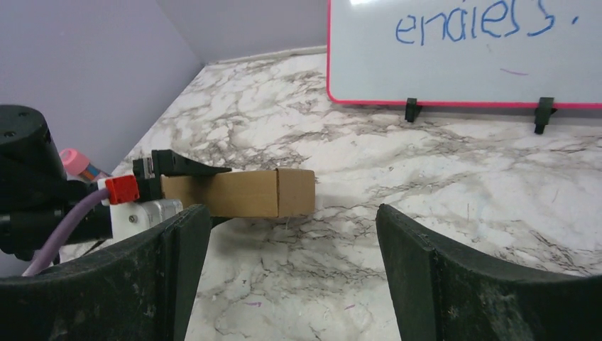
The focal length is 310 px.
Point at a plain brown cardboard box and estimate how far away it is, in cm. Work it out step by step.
Pixel: (258, 193)
Opposite edges: (238, 172), (238, 217)
Span in pixels = 217 - 172 = 45 px
Physical span ≈ 4.9 cm
Depth = focal length × physical span / span in pixels = 310 × 4.9 / 45 = 33.8 cm
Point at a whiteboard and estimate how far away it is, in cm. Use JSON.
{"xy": [444, 52], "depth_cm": 40.2}
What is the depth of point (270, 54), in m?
0.781
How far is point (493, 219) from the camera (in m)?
0.323
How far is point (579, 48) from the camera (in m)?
0.322
